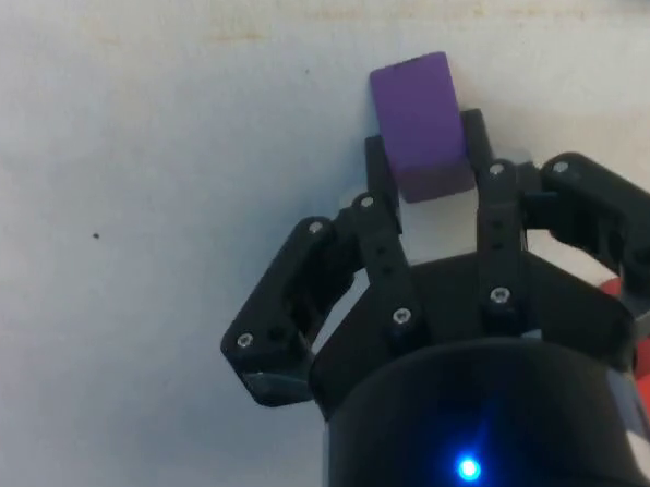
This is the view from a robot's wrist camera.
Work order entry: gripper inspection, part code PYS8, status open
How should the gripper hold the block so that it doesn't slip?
Keep both fingers pressed evenly against its opposite sides and move it smoothly.
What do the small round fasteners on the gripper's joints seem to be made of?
They seem to be made of metal.
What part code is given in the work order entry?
The part code is PYS8.
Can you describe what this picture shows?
A black robotic gripper with a glowing blue light has its two fingers around a purple block over a pale surface, with something red partly visible at the right edge.
Are the camera and pixel (298, 98) more than 50 cm apart?
no
Say which is more distant from the camera: pixel (164, 314) or pixel (614, 57).
pixel (164, 314)
